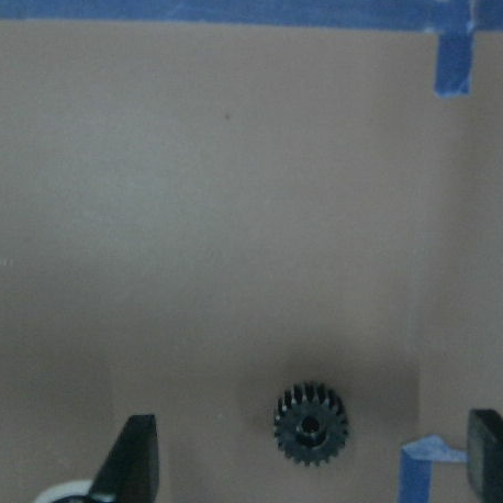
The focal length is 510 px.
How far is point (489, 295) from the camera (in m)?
0.151
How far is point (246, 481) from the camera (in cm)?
15.9
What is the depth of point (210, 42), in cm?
14.3
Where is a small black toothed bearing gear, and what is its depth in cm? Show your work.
Position in the image: (311, 421)
Endpoints: (311, 382), (311, 462)
Apparent span = 462 - 382 = 80 px
Actual span ≈ 2.3 cm
Depth = focal length · actual span / apparent span = 510 · 2.3 / 80 = 14.7 cm
